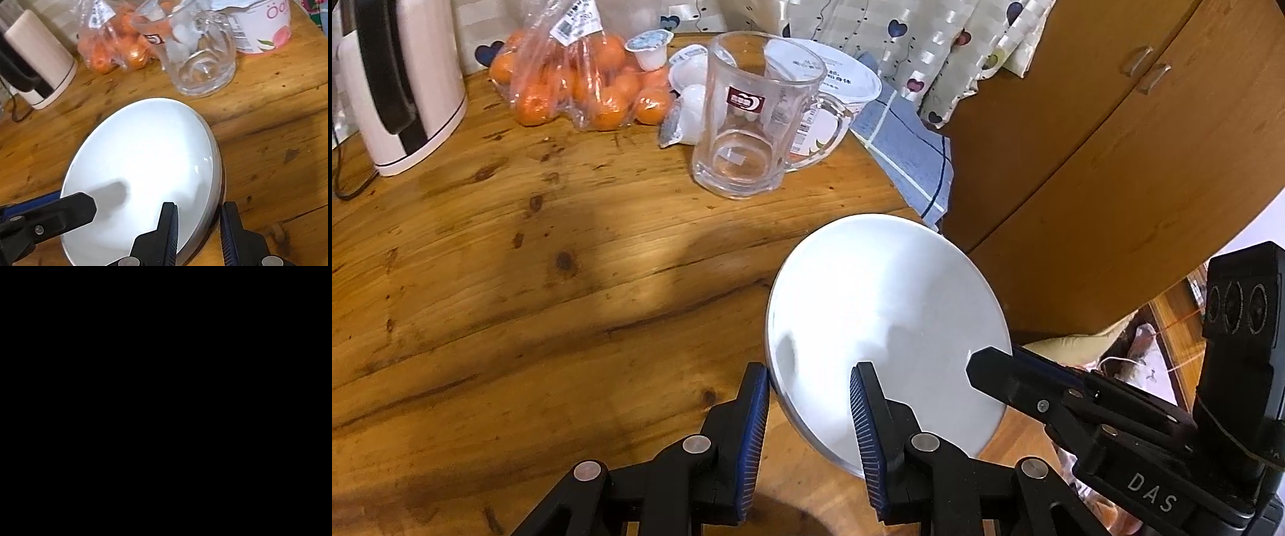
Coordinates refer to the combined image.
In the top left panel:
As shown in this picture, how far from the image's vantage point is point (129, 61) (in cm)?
42.1

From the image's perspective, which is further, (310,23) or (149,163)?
(310,23)

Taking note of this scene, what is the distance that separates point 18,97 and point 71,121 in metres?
0.364

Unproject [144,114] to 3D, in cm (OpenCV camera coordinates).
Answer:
(-1.3, -1.2, 17.7)

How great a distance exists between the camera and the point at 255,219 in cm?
21.5

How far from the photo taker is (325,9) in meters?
0.491

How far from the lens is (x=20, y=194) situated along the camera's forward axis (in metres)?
0.419

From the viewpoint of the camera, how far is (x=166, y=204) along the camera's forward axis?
117 millimetres

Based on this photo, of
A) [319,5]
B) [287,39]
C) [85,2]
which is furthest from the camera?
[319,5]

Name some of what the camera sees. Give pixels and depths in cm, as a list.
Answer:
- yogurt tub [254,11]: 26.4 cm

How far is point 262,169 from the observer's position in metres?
0.237

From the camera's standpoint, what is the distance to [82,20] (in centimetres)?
42.5

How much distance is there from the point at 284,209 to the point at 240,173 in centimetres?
5.6

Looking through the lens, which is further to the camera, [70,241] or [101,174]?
[101,174]

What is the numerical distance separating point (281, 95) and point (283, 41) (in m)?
0.085

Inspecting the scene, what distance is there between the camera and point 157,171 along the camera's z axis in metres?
0.178

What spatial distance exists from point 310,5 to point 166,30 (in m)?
0.524

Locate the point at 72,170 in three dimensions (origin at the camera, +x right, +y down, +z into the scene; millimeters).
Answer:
(-64, 26, 183)
